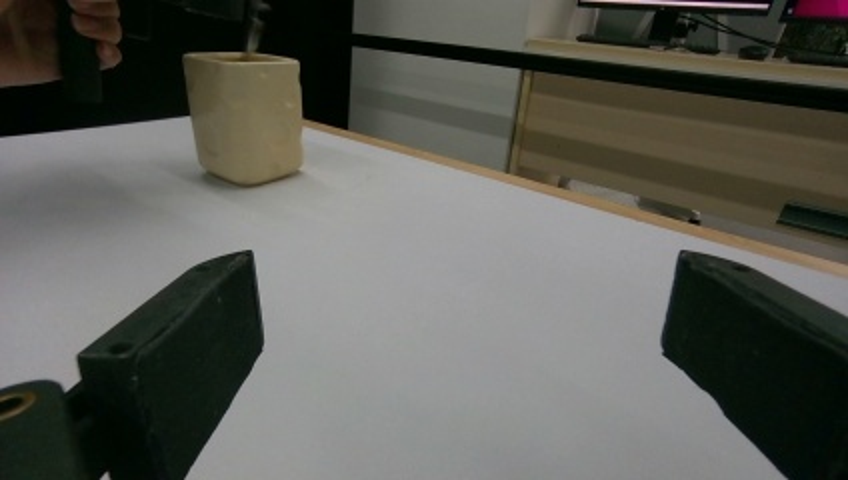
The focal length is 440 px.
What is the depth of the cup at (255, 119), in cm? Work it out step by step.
True span ≈ 9.6 cm
Edges: (193, 119), (301, 119)
Span in pixels = 301 − 193 = 108 px
Distance from the camera = focal length × true span ÷ span in pixels = 440 × 9.6 ÷ 108 = 39.1 cm
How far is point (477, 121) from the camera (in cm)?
161.0
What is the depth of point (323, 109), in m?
1.68
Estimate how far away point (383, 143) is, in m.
0.63
